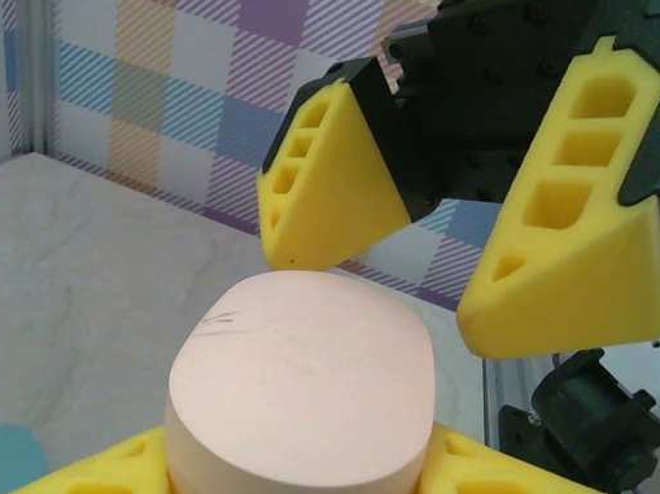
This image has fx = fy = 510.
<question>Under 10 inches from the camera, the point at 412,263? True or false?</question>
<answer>false</answer>
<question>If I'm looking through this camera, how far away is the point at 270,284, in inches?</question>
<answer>4 inches</answer>
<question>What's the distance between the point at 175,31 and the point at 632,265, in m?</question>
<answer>0.72 meters</answer>
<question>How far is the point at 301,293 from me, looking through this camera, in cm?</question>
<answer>9 centimeters</answer>
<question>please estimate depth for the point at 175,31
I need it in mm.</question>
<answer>691 millimeters</answer>
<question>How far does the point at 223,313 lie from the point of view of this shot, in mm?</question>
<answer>84 millimeters</answer>
